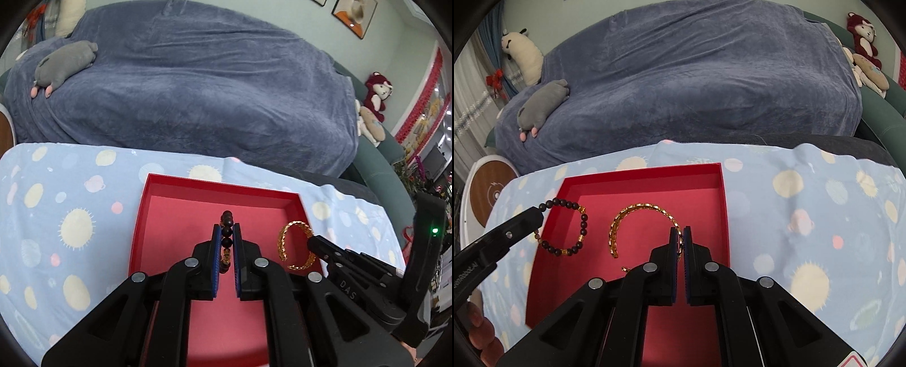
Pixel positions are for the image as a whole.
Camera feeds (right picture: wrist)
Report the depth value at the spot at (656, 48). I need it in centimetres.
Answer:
75.2 centimetres.
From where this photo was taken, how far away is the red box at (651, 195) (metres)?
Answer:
0.251 metres.
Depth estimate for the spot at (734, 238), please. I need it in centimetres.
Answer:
19.5 centimetres.
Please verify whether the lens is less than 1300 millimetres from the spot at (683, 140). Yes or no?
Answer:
Yes.
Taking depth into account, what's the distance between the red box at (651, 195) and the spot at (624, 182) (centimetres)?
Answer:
4.3 centimetres.
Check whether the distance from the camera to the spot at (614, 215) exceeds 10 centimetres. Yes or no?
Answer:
Yes.
